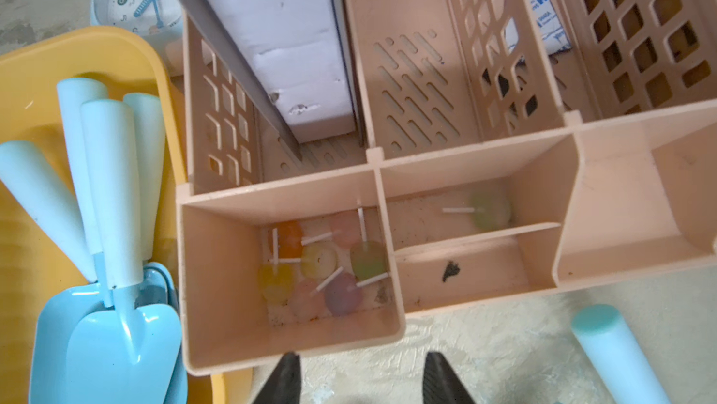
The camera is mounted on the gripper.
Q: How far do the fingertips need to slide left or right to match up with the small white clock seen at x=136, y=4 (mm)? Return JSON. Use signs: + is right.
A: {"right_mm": -169}
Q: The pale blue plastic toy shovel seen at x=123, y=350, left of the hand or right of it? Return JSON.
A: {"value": "left"}
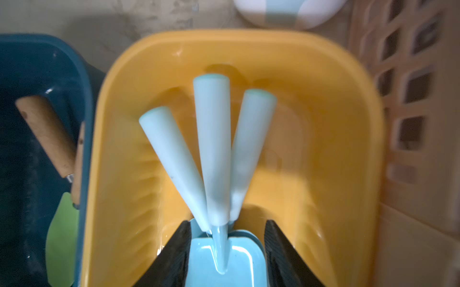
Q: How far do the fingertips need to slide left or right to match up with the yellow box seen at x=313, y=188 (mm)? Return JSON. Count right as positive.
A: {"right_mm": 69}
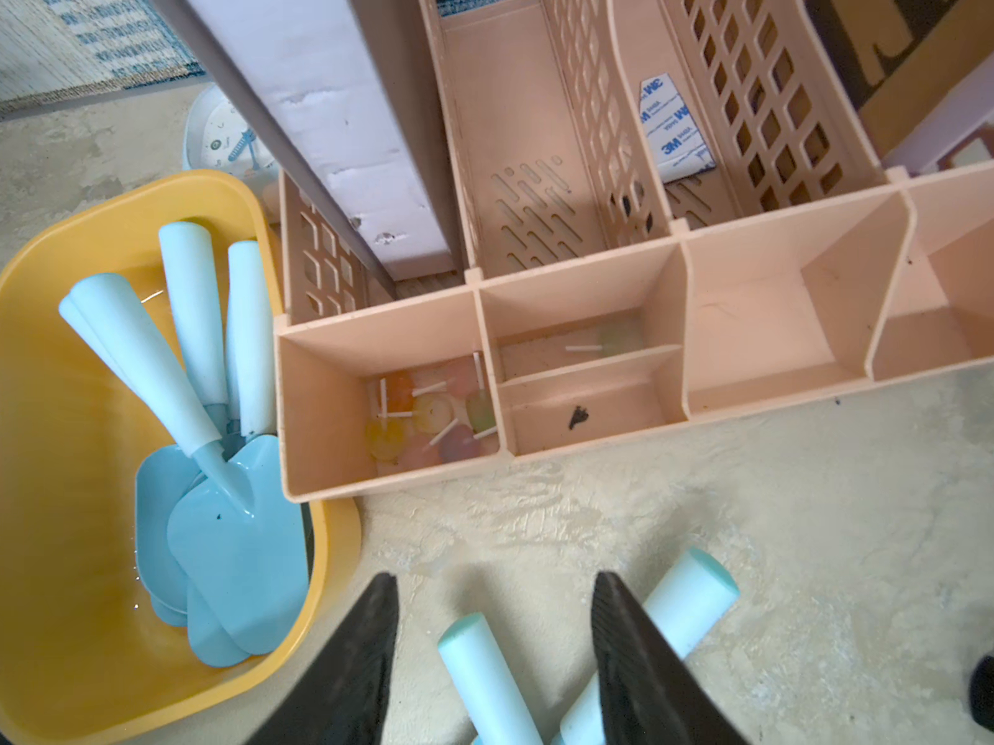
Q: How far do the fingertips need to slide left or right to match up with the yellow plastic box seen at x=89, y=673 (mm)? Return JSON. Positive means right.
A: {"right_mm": -191}
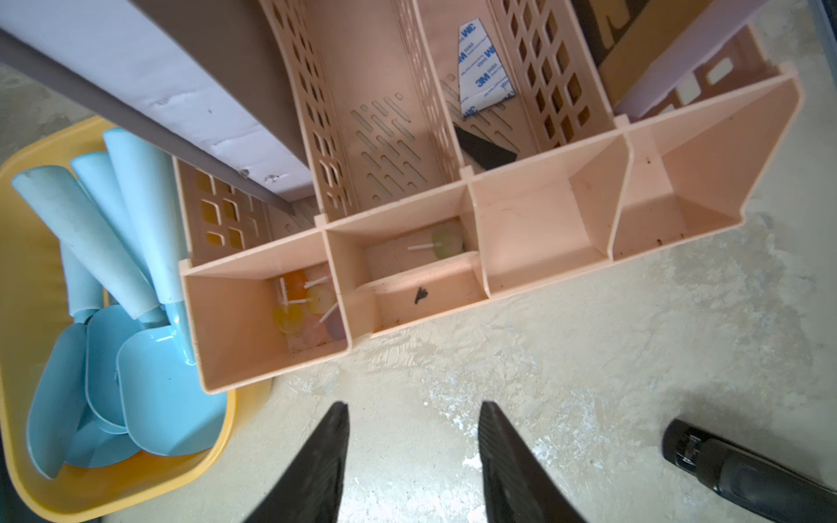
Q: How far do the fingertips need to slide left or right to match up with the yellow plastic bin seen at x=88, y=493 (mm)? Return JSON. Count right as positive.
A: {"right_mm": -221}
